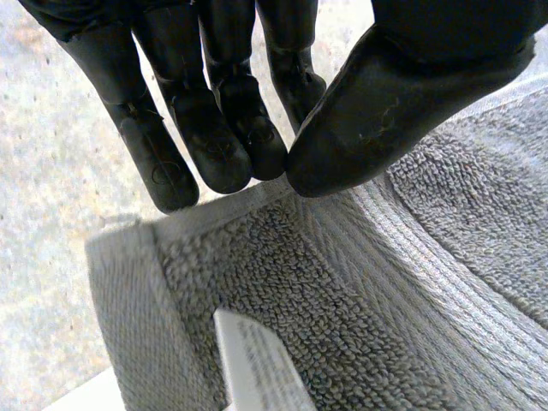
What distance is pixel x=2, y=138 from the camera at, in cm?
About 39 cm from the camera.
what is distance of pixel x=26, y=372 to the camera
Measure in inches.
That's 15 in.
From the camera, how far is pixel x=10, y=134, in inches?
Depth: 15 in.
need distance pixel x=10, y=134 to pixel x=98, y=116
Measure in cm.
Looks like 10 cm.
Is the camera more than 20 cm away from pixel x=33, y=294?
yes
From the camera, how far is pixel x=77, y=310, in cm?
Approximately 41 cm.
